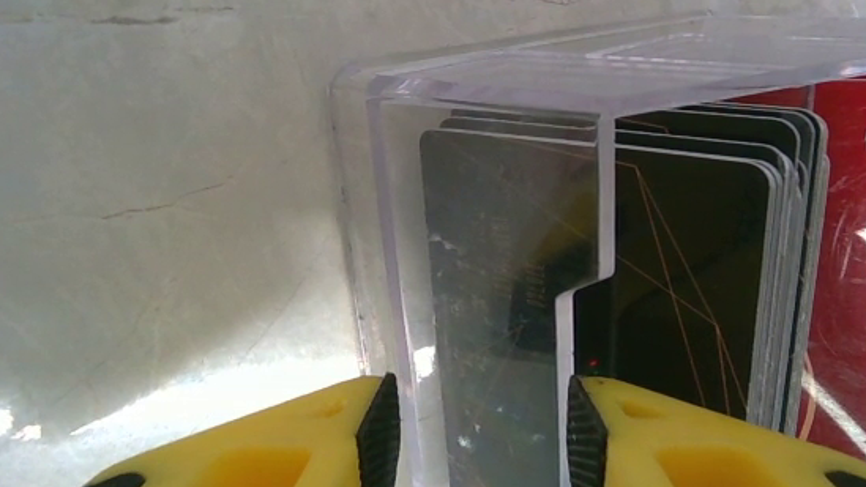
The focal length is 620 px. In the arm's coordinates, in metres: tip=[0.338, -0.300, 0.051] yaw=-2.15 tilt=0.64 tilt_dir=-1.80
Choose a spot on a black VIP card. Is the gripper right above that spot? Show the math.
Black VIP card: at (511, 204)
Spot straight below the gripper: (388, 329)
Error right in the image ≈ 0.009 m
Error up in the image ≈ 0.031 m
Image right, in the arm's axes = (cos(yaw), sin(yaw)) = (cos(-2.15), sin(-2.15)) = (-0.547, -0.837)
Image up, in the arm's axes = (-sin(yaw), cos(yaw)) = (0.837, -0.547)
Move = error right × image right + error up × image up = 0.009 × (-0.547, -0.837) + 0.031 × (0.837, -0.547) = (0.021, -0.024) m
New position = tip + move = (0.338, -0.300) + (0.021, -0.024) = (0.359, -0.324) m
Distance to move = √(0.021² + (-0.024)²) = 0.032 m
Lined up (within 0.02 m)? 0.032 ≥ 0.02, so no
